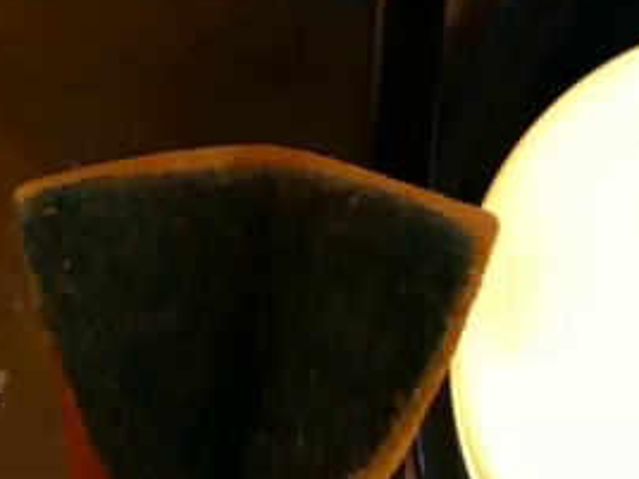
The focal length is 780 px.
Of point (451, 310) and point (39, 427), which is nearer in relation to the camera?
point (451, 310)

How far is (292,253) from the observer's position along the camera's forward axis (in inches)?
3.24

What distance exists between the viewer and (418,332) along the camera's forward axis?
0.083 metres

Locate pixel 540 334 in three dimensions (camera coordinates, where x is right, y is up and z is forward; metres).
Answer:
(0.061, -0.027, 0.224)

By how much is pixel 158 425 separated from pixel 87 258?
1.9 centimetres

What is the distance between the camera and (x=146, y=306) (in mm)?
80

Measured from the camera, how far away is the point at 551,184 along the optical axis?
8.94 inches

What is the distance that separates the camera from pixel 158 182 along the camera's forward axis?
83 mm

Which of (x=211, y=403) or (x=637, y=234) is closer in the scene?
(x=211, y=403)

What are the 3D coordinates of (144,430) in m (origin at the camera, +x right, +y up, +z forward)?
(-0.018, -0.020, 0.078)

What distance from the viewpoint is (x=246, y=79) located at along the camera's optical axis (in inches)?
8.90

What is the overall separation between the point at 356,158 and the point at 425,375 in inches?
5.92

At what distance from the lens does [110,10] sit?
8.72 inches

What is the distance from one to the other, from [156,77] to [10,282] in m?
0.072

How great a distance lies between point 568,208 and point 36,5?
0.532 ft

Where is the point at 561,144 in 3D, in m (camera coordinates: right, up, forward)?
(0.065, 0.026, 0.224)

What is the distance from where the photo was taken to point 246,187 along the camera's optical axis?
8.3cm

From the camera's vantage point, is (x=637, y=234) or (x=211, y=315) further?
(x=637, y=234)

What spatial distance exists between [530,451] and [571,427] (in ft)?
0.045

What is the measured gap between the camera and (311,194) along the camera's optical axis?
84 mm

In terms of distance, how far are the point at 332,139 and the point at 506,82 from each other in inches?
2.03
